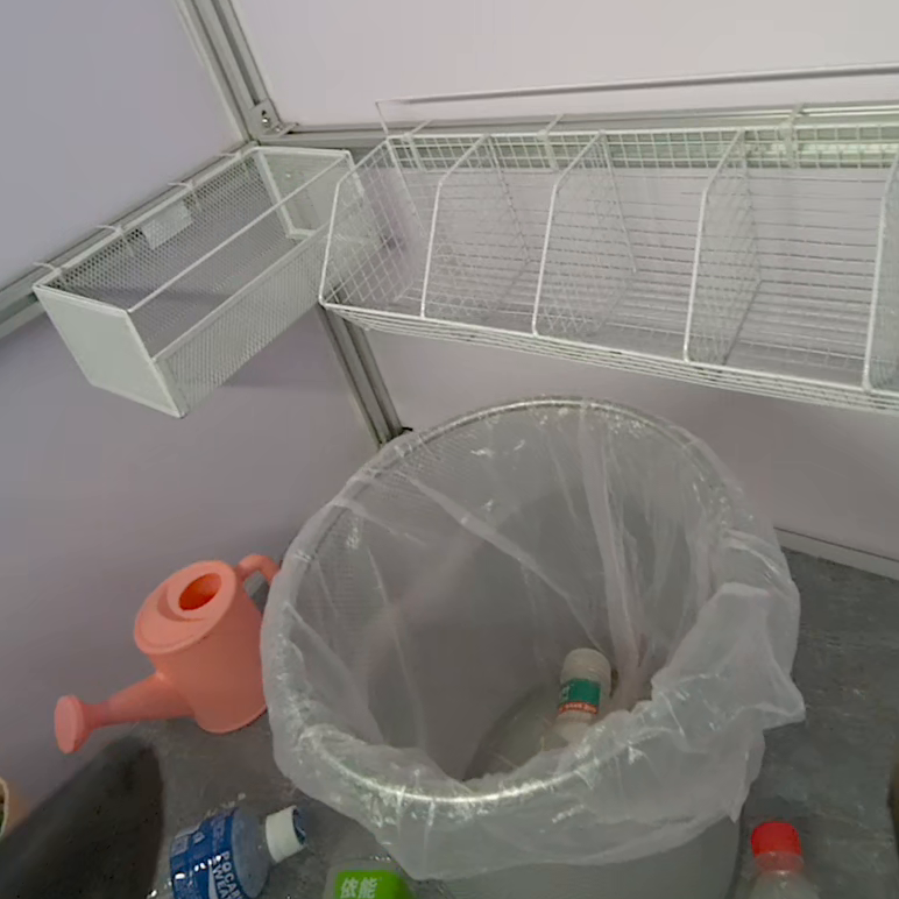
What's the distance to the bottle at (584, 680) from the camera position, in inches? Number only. 23.9
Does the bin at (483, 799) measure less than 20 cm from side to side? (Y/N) N.
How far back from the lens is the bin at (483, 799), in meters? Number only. 0.340
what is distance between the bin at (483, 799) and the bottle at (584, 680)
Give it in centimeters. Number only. 28.1
